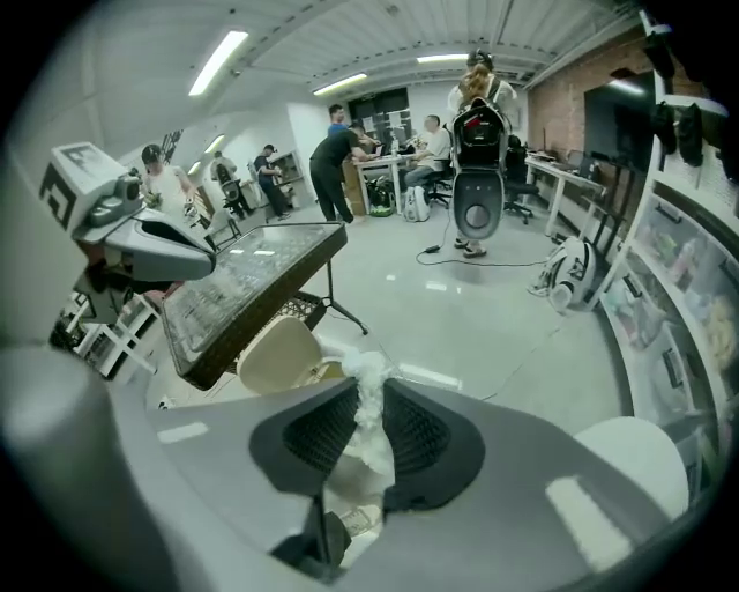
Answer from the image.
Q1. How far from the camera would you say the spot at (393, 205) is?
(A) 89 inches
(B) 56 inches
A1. A

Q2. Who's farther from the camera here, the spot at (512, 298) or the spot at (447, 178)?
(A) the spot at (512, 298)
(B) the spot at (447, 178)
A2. B

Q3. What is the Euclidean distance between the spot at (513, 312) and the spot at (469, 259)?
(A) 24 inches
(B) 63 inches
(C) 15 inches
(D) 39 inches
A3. A

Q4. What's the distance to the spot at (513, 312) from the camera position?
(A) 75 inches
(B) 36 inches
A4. B

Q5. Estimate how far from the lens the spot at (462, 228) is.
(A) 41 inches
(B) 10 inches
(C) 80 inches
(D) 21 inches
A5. A

